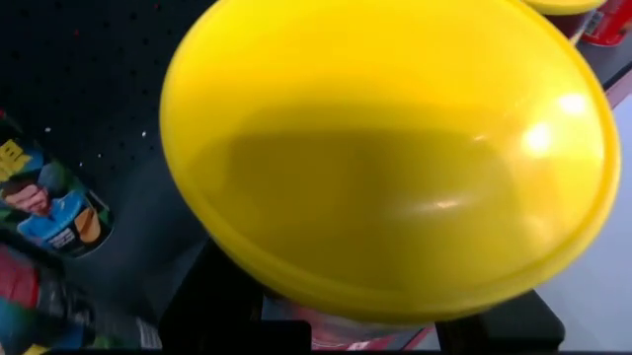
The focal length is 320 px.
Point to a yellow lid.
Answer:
[385,148]

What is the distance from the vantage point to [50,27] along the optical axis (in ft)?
0.95

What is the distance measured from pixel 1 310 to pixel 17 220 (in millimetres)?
184

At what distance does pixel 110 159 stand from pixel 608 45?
0.75 meters

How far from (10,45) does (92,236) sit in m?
0.19

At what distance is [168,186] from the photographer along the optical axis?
386mm

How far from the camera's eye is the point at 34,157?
0.878 ft

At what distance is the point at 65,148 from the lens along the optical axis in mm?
355

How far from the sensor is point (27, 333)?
0.15 m

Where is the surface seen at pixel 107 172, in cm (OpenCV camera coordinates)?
(-25.8, -1.5, 39.1)

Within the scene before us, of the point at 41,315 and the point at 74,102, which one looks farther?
the point at 74,102

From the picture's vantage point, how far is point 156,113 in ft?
1.27

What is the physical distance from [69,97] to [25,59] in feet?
0.15

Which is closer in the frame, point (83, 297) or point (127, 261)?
point (83, 297)

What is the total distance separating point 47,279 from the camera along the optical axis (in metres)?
0.17

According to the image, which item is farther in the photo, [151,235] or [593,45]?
[593,45]

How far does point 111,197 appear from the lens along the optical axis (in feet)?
1.24

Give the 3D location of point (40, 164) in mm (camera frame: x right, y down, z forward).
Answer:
(-237, -17, 273)
